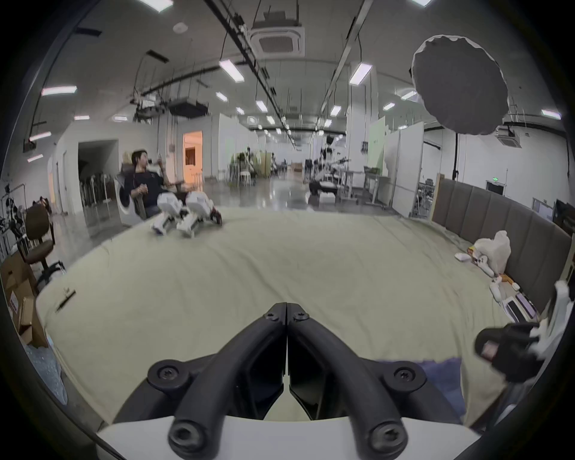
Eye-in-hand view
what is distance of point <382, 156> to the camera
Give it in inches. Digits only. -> 124.5
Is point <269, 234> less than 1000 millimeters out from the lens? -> yes
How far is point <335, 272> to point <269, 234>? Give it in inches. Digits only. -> 13.2
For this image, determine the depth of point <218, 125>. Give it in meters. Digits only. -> 5.505
